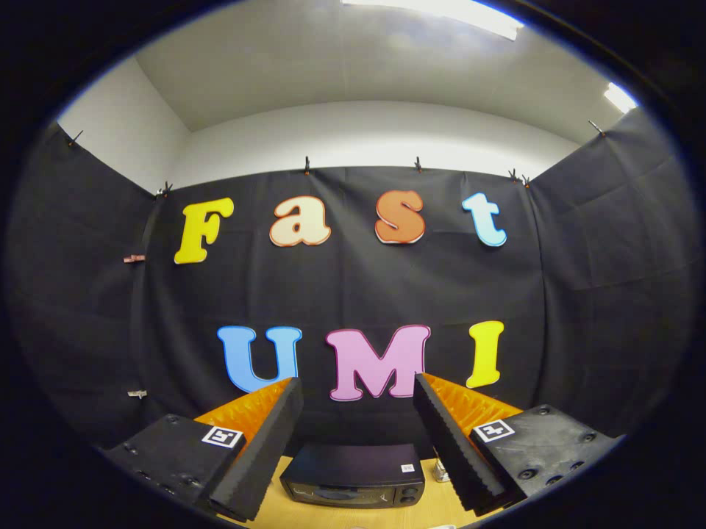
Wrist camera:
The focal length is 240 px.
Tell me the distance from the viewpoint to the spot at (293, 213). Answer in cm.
In camera coordinates, the spot at (293, 213) has a depth of 88.4 centimetres.
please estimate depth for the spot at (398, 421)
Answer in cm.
The spot at (398, 421) appears at a camera distance of 61.5 centimetres.
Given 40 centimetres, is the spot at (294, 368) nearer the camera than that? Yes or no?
no
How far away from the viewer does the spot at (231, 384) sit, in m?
The depth of the spot at (231, 384) is 0.678 metres.
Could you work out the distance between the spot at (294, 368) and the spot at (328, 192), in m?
As the crow flies, the spot at (294, 368) to the spot at (328, 192) is 0.767 metres.
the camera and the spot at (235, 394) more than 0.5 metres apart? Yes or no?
yes
